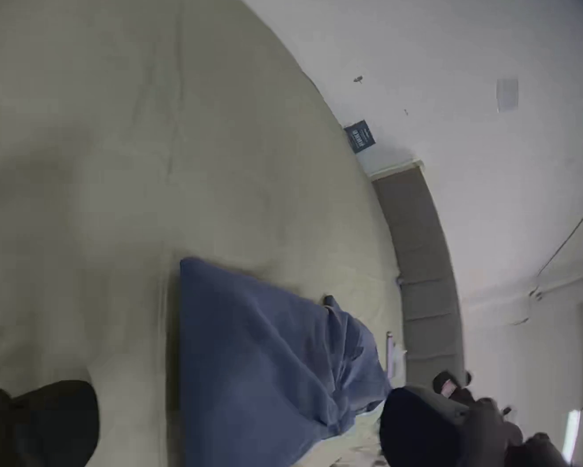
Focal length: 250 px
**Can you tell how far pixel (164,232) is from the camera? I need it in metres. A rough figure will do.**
0.13 metres.

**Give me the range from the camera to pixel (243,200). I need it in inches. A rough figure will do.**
8 inches.

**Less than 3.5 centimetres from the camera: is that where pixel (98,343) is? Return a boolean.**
False

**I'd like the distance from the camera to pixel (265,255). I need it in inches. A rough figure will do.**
9 inches.

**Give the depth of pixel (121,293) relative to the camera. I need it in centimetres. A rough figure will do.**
10 centimetres.

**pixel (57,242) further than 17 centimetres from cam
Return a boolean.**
False

